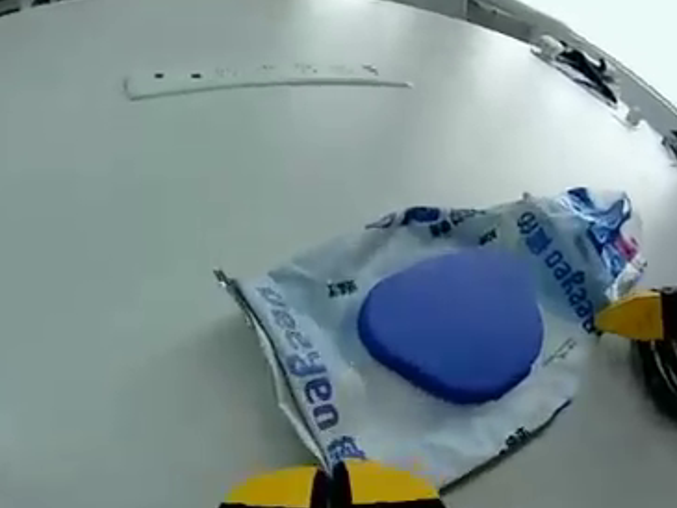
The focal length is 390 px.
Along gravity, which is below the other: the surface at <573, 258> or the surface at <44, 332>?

the surface at <44, 332>

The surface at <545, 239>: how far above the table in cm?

~2.1 centimeters

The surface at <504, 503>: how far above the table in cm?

~0.0 centimeters

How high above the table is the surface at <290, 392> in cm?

~1.7 centimeters

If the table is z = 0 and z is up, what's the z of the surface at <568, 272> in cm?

~1.9 centimeters

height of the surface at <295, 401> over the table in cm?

~1.7 centimeters

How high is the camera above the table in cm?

~14.0 centimeters

